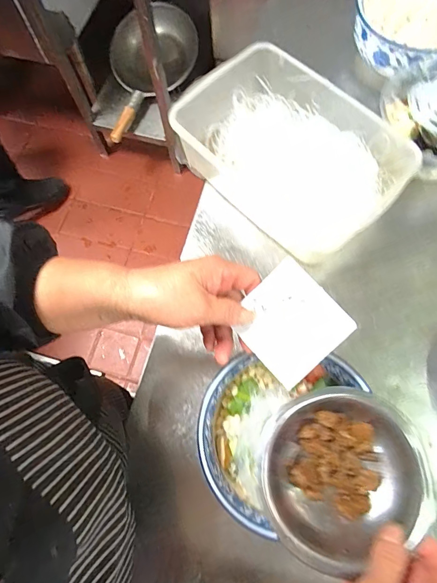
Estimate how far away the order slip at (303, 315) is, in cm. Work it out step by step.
Edge pixels: (254, 287), (323, 358)
Physical size ≈ 8.3 cm
Apparent size = √((323 − 254)² + (358 − 287)²) = 99 px
Focal length ≈ 360 px
Depth = focal length × physical size / apparent size = 360 × 8.3 / 99 = 30.2 cm
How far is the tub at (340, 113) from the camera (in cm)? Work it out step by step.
Edge pixels: (203, 76), (376, 220)
Physical size ≈ 30.1 cm
Apparent size = √((376 − 203)² + (220 − 76)²) = 225 px
Depth = focal length × physical size / apparent size = 360 × 30.1 / 225 = 48.2 cm
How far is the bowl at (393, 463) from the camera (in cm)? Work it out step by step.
Edge pixels: (345, 387), (345, 581)
Physical size ≈ 16.3 cm
Apparent size = 581 − 387 = 194 px
Depth = focal length × physical size / apparent size = 360 × 16.3 / 194 = 30.2 cm
